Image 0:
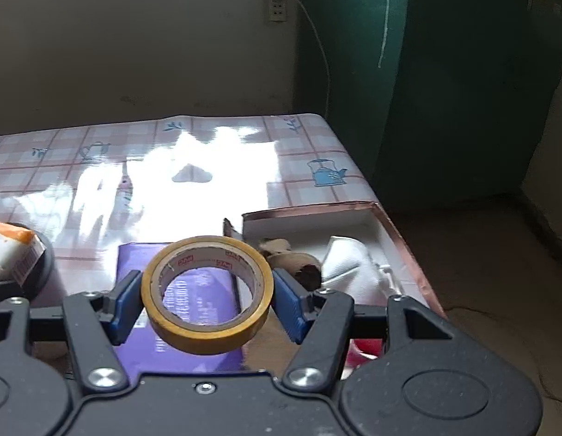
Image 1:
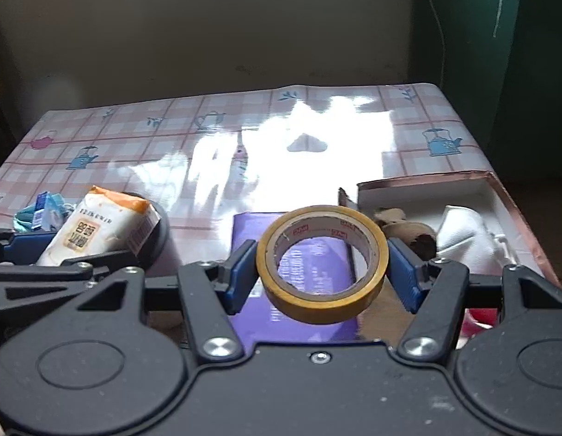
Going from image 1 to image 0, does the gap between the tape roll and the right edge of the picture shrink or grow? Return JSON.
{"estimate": "grow"}
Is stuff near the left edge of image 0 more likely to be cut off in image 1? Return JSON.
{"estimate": "no"}
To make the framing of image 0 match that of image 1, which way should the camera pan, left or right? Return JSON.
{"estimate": "left"}
